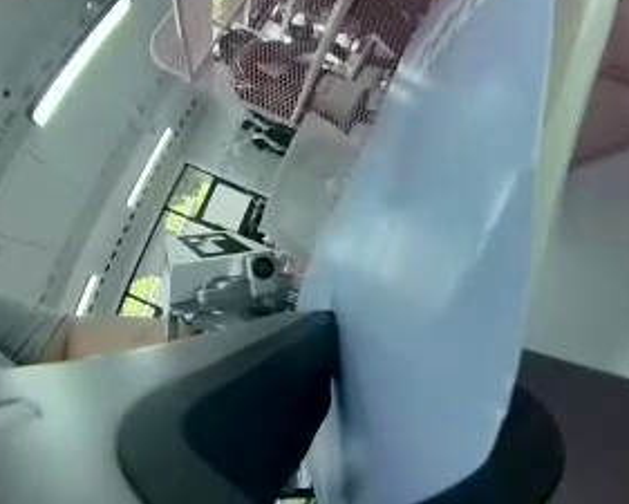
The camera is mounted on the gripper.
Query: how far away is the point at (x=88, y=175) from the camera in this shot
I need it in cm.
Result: About 362.5 cm from the camera.
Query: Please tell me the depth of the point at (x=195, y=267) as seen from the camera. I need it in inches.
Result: It's 10.5 in away.
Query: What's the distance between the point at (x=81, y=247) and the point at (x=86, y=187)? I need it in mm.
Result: About 715 mm, straight-line.
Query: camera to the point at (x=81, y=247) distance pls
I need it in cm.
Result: It's about 378.7 cm away.
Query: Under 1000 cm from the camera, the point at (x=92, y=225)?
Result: Yes
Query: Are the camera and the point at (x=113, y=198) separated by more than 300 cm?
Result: Yes
